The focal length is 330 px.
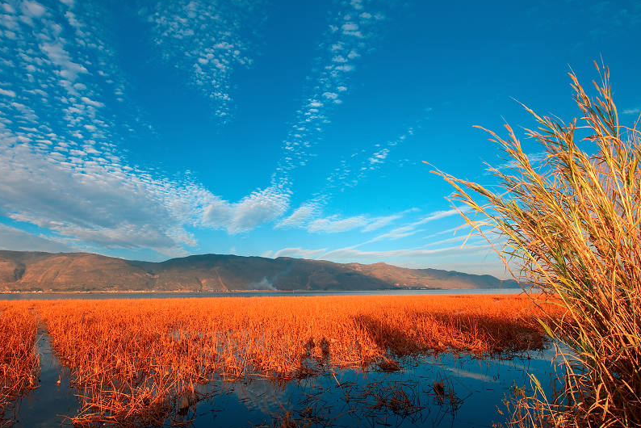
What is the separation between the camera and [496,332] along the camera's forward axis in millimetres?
12833

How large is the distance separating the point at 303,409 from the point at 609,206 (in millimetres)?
5611

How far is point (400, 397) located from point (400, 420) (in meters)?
0.85

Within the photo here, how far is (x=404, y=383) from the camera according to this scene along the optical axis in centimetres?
769

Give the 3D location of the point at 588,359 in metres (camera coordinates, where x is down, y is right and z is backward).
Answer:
(1.72, 3.15, -4.17)

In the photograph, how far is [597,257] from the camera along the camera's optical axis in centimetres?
368

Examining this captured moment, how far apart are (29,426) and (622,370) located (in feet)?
26.9

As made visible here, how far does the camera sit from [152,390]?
649 cm

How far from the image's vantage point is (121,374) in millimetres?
7262

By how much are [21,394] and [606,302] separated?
983 centimetres

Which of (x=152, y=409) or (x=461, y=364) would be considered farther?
(x=461, y=364)

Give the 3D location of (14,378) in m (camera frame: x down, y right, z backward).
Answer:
(3.62, -6.75, -6.87)

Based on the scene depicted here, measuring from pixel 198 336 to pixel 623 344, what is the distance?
1233cm

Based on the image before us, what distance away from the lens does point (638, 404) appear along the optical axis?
11.1ft

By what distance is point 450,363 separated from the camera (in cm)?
971

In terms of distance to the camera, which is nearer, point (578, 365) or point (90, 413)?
point (578, 365)

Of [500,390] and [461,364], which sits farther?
[461,364]

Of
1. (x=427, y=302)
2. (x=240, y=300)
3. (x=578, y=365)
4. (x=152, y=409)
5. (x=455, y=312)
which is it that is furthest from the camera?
(x=240, y=300)

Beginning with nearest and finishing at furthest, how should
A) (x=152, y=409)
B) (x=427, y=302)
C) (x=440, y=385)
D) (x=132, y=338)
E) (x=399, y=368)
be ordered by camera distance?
(x=152, y=409), (x=440, y=385), (x=399, y=368), (x=132, y=338), (x=427, y=302)

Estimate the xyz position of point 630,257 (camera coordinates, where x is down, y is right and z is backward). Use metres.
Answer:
(0.43, 3.07, -3.50)

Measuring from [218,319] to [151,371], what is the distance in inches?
325

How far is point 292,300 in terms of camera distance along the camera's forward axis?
31.5 metres

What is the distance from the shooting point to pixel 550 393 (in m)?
7.06
